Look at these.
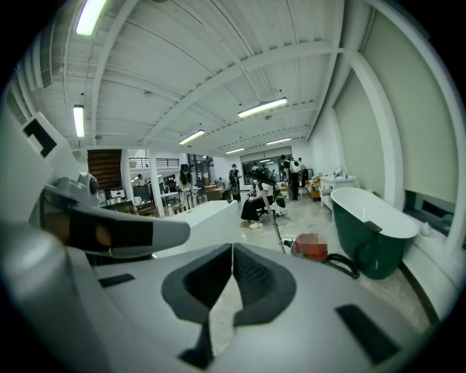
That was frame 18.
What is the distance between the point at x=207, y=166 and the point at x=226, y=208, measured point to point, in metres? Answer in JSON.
{"estimate_m": 3.97}

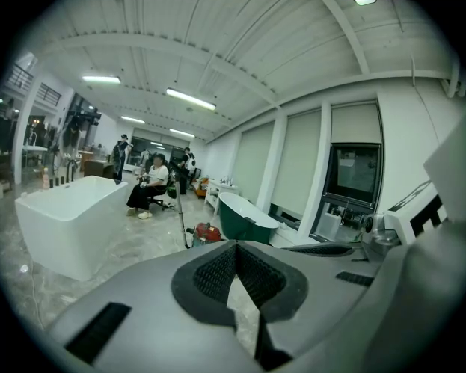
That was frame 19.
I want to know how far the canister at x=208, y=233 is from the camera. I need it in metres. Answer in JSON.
{"estimate_m": 1.13}

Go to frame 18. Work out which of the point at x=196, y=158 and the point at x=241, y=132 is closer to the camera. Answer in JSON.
{"estimate": "point at x=241, y=132"}

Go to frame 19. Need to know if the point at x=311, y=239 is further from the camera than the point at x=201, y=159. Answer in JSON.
{"estimate": false}

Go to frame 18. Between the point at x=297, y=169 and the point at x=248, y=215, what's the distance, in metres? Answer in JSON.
{"estimate_m": 2.54}

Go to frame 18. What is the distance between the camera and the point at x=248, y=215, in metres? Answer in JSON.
{"estimate_m": 2.19}

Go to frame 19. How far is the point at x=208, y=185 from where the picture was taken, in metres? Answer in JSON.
{"estimate_m": 3.54}

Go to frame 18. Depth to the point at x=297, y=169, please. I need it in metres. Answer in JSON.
{"estimate_m": 3.39}

